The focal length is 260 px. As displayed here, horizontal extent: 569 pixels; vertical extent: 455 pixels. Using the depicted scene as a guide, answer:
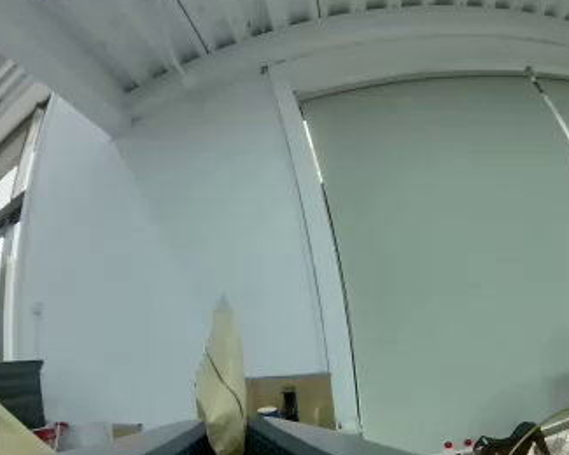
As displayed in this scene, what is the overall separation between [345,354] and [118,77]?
2.080 meters

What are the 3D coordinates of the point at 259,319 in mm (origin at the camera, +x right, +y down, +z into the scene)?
(-100, 391, 1078)

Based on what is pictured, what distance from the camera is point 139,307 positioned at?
3.913ft

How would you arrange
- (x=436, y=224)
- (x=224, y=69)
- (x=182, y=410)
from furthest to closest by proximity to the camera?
(x=224, y=69), (x=436, y=224), (x=182, y=410)

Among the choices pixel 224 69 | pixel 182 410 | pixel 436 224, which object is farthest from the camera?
pixel 224 69

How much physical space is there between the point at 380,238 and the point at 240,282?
27.66 inches

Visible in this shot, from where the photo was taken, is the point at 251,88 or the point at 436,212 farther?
the point at 251,88

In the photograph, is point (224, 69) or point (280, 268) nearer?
point (280, 268)

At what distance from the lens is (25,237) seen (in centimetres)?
160.2

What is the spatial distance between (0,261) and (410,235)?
373.4 cm

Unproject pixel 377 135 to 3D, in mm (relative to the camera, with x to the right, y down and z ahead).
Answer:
(523, -524, 1495)

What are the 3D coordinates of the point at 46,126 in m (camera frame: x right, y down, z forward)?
(-2.364, -1.180, 2.080)

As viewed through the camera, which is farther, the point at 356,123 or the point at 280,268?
the point at 356,123

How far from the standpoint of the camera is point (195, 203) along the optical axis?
1339 mm

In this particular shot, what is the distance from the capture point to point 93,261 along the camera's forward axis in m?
1.352

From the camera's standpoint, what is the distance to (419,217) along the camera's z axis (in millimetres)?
1284

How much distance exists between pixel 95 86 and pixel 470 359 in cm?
241.4

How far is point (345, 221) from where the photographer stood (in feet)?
4.395

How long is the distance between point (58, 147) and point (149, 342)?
2.016 m

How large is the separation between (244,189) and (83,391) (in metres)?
1.497

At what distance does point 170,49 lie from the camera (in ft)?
4.417

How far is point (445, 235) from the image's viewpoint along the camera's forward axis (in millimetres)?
1230

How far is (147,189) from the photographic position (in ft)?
4.720
